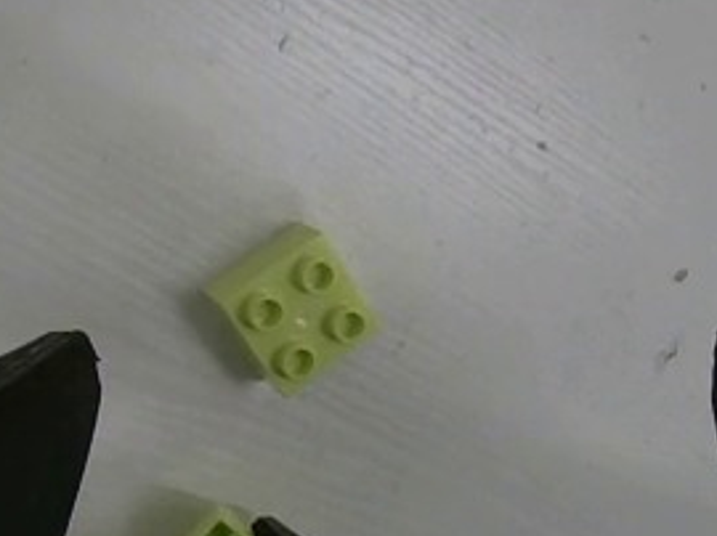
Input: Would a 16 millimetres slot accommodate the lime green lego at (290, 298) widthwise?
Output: nope
